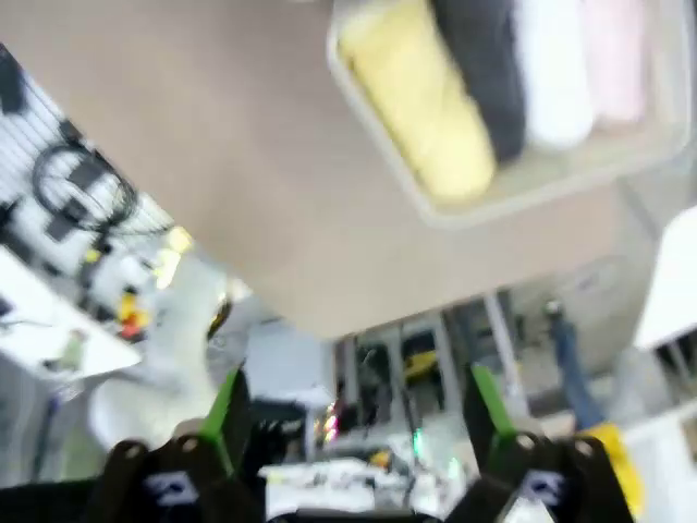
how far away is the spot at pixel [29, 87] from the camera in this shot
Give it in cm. Maybe 44.9 centimeters.
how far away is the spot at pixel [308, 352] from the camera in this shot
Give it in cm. Maybe 215.2 centimeters.
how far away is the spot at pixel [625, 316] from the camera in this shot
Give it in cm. Maybe 272.3 centimeters.
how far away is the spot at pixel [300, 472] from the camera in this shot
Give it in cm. Maybe 204.1 centimeters.
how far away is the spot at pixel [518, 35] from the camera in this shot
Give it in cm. Maybe 26.5 centimeters.
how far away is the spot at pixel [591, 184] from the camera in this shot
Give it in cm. Maybe 47.8 centimeters.
